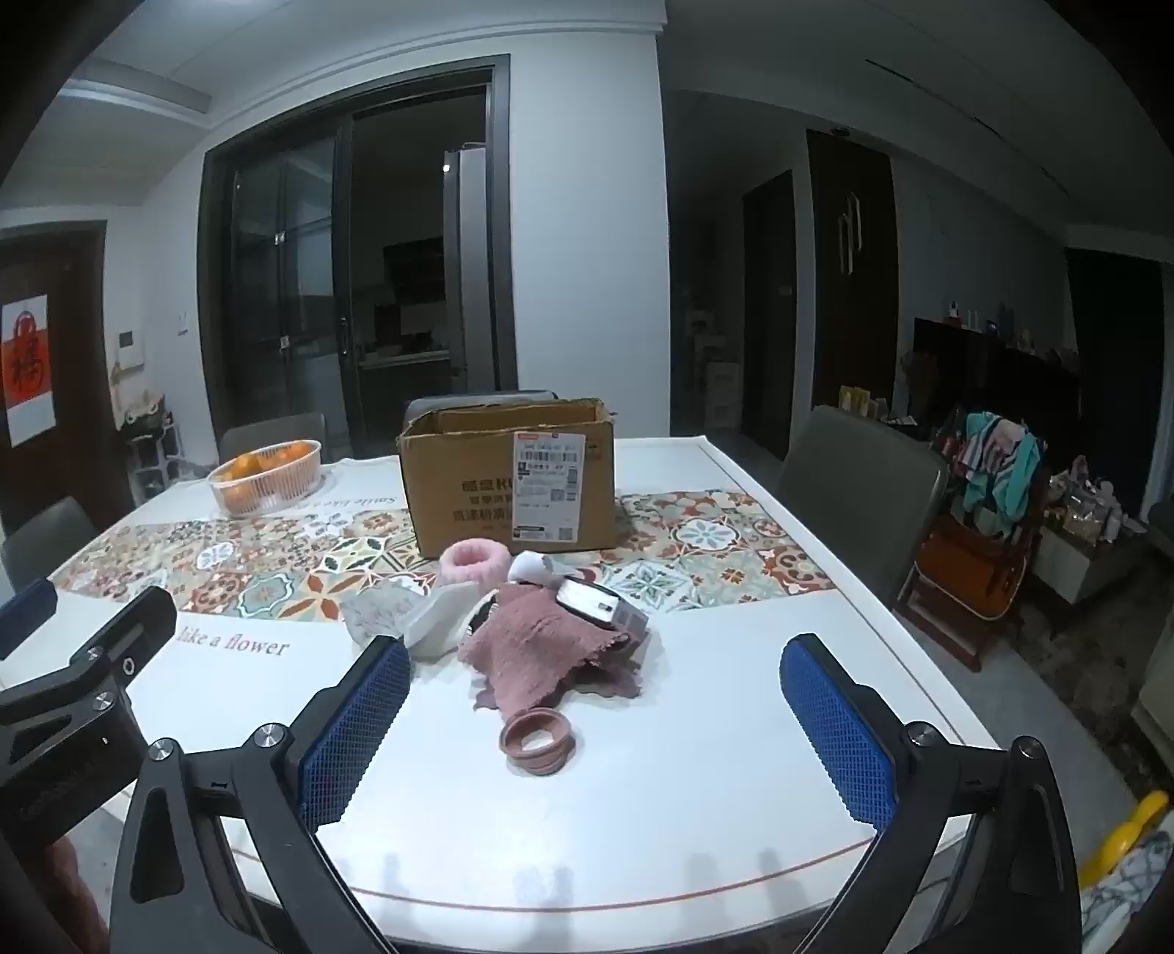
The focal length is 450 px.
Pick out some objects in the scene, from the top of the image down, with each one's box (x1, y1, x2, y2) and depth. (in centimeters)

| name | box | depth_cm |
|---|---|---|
| cardboard box | [398, 399, 616, 558] | 47.3 |
| gray chair | [776, 407, 948, 608] | 50.6 |
| gray chair | [220, 412, 331, 462] | 88.4 |
| white plastic basket | [208, 440, 321, 517] | 66.1 |
| orange fruit | [222, 486, 252, 513] | 61.8 |
| pink cloth | [436, 538, 511, 596] | 40.2 |
| pink cloth | [458, 584, 626, 719] | 30.8 |

